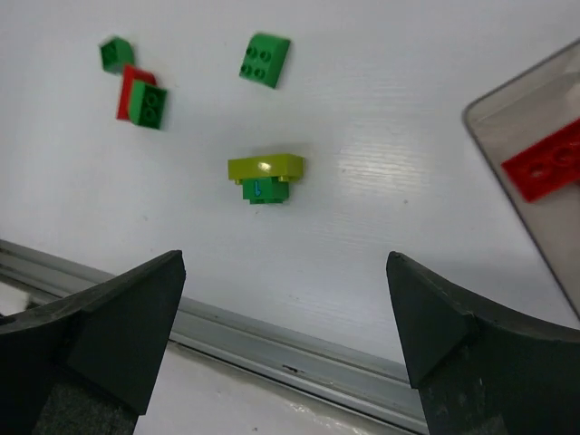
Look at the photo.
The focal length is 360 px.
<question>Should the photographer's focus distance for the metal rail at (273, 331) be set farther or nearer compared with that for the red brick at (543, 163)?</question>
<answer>farther</answer>
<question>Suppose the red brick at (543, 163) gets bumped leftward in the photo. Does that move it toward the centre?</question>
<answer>yes</answer>
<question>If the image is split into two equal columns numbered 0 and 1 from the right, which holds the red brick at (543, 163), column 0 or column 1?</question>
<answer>column 0</answer>
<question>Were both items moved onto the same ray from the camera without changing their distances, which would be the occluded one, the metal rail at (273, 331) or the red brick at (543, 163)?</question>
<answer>the metal rail</answer>
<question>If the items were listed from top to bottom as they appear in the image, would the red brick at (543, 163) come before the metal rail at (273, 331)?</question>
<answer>yes</answer>
